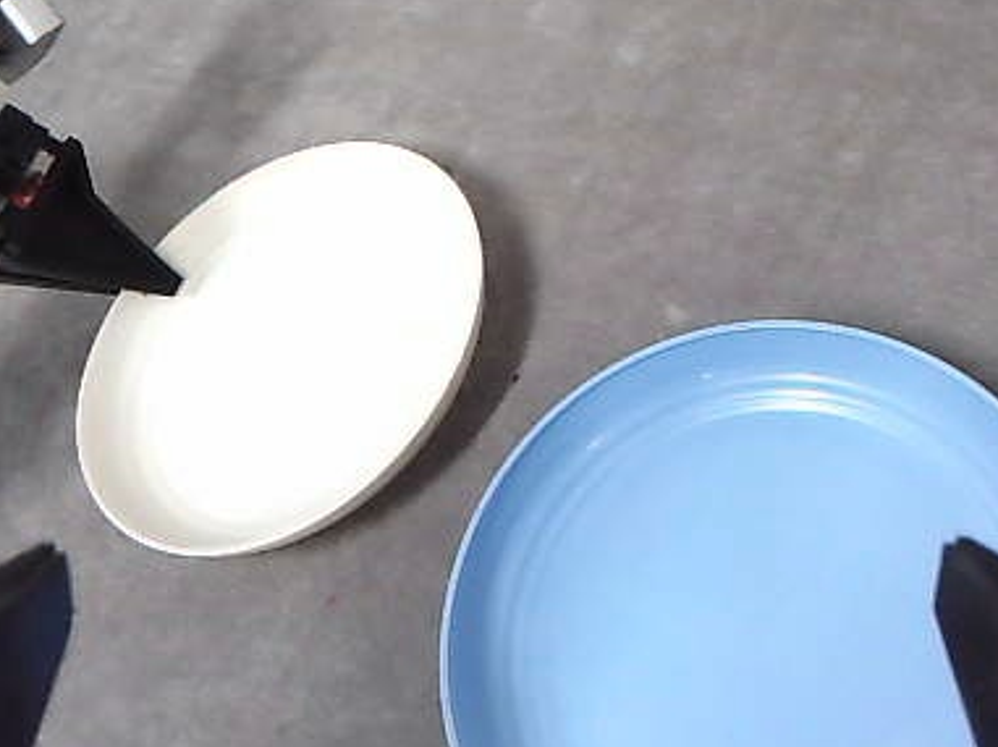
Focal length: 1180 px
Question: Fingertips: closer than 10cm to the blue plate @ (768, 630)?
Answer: No.

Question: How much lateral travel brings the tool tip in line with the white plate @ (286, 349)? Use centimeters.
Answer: 9.5 left

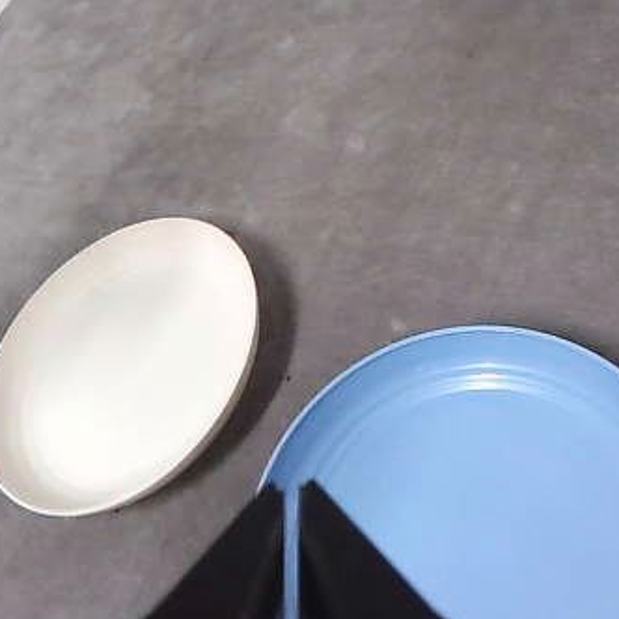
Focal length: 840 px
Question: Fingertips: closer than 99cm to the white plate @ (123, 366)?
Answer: Yes.

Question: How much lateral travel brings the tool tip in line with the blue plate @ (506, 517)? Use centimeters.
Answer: 9.5 right

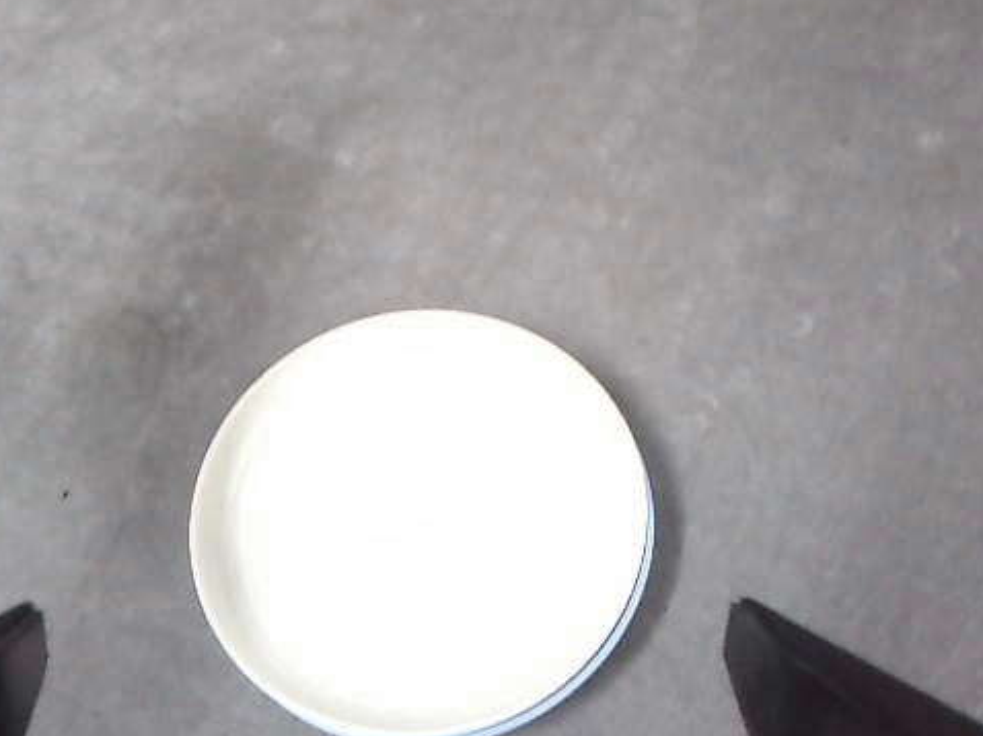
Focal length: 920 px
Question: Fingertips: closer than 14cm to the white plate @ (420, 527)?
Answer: No.

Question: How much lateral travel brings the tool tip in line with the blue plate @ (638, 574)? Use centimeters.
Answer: 10.5 right

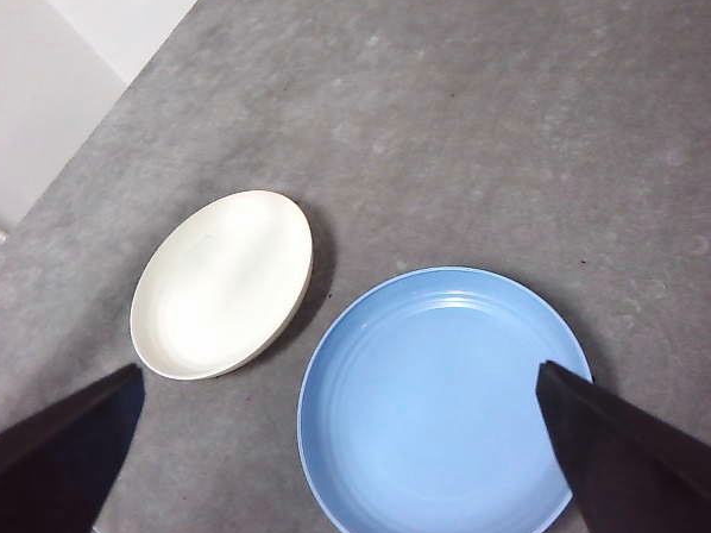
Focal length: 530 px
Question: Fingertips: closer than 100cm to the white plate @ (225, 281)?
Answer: Yes.

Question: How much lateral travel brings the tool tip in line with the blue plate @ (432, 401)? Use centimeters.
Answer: 6.4 right

